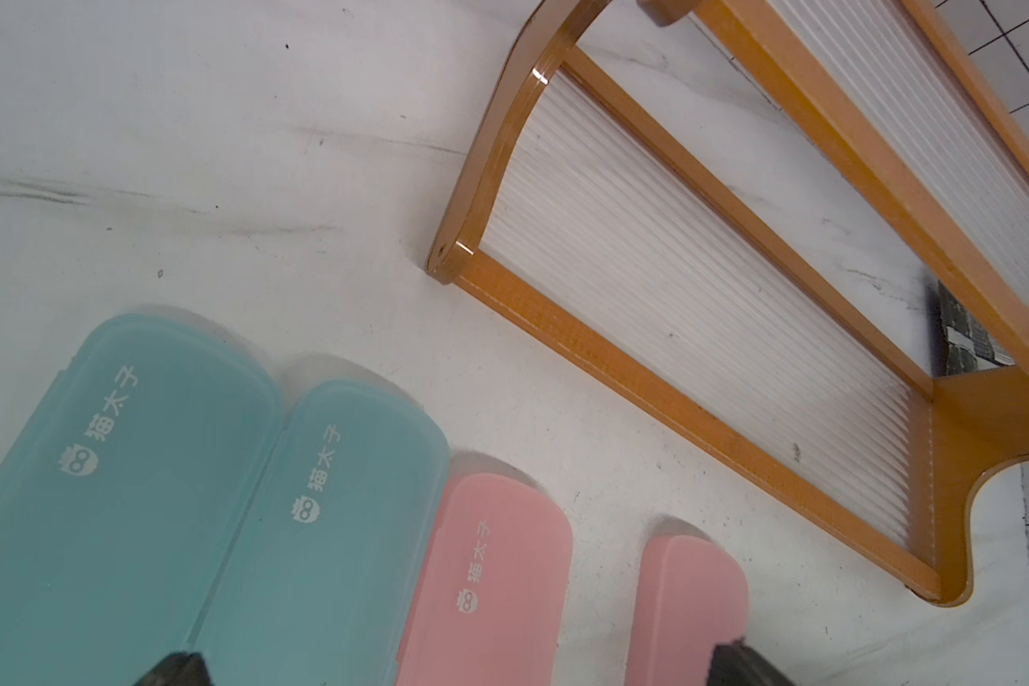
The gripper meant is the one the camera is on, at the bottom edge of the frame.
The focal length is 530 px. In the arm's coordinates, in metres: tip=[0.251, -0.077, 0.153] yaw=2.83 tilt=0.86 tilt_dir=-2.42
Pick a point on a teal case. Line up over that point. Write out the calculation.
Teal case: at (299, 638)
Going straight down, the gripper lands at: (274, 587)
Gap right in the picture ≈ 0.011 m
Gap up in the picture ≈ -0.018 m
Picture right, in the arm's axes = (cos(yaw), sin(yaw)) = (cos(2.83), sin(2.83)) = (-0.952, 0.307)
Picture up, in the arm's axes = (-sin(yaw), cos(yaw)) = (-0.307, -0.952)
Move = gap right · picture right + gap up · picture up = 0.011 · (-0.952, 0.307) + (-0.018) · (-0.307, -0.952) = (-0.005, 0.021) m
Target = tip + move = (0.251, -0.077) + (-0.005, 0.021) = (0.246, -0.056) m
Distance to move = √((-0.005)² + 0.021²) = 0.022 m
Lined up to begin with (within 0.02 m)? 0.022 ≥ 0.02, so no
